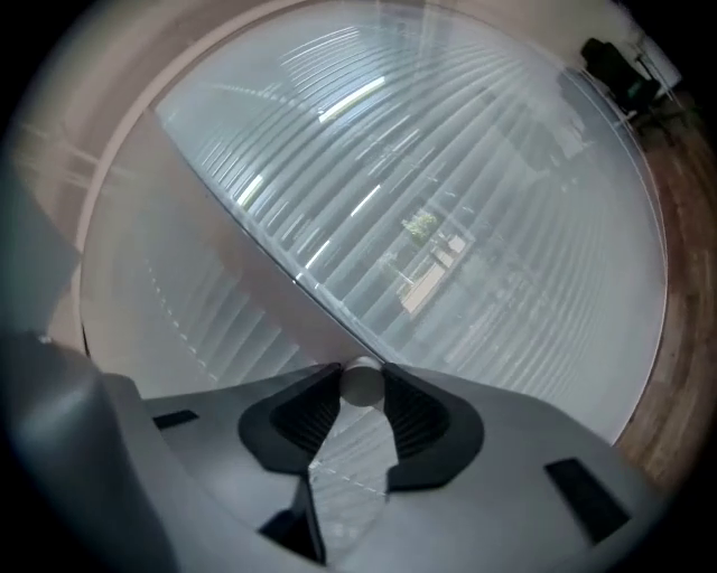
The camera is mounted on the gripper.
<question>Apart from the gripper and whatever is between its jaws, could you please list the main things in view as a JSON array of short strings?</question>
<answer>["black chair", "pale surface with rows of slats", "wood-look floor"]</answer>
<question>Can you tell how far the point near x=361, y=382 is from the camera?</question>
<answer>10.7 centimeters</answer>
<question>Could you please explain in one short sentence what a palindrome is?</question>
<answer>A palindrome is a word or phrase that reads the same forwards and backwards, such as "level".</answer>
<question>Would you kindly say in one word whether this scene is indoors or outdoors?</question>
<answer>Indoors</answer>
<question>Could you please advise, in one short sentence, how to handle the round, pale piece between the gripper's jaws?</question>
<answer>Please hold it steadily with gentle pressure so that it neither slips nor gets damaged.</answer>
